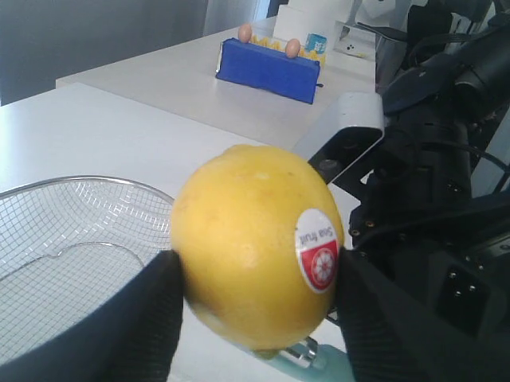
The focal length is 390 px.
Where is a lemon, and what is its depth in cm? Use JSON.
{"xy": [247, 239], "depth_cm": 10.2}
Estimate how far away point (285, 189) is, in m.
0.11
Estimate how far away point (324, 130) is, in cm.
19.7
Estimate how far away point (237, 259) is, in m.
0.10
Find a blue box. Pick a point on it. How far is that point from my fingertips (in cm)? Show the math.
Where the fingertips would meet: pixel (259, 277), depth ≈ 12.0 cm
Blue box: pixel (267, 68), depth ≈ 109.4 cm
Ahead = object depth - fingertip depth = 109.4 - 12.0 = 97.4 cm
Right of the fingertips ≈ 3.7 cm
Down from the fingertips ≈ -32.5 cm
Straight-line distance = √(ahead² + right² + down²) = √(97.4² + 3.7² + (-32.5)²) = 102.7 cm
